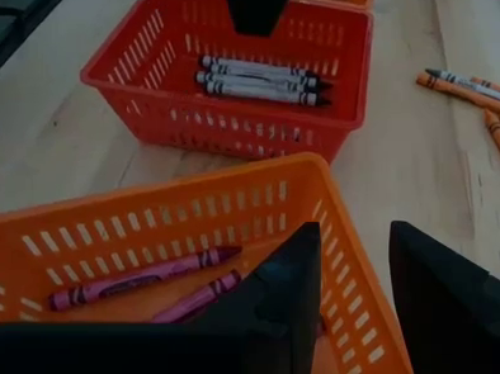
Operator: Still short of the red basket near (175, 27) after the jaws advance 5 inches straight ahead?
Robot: yes
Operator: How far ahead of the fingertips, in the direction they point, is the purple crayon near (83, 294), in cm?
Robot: roughly 6.5 centimetres
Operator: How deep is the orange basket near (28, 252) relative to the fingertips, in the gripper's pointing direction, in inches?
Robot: roughly 2.2 inches
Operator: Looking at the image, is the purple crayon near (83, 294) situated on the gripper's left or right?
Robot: left
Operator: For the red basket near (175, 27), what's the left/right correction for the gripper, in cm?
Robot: left 11.1 centimetres
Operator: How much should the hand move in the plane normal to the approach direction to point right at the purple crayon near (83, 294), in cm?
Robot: left 12.0 centimetres and down 6.9 centimetres
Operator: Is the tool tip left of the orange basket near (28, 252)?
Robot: no
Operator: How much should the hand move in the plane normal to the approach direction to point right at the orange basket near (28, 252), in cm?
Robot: left 13.4 centimetres and down 4.1 centimetres
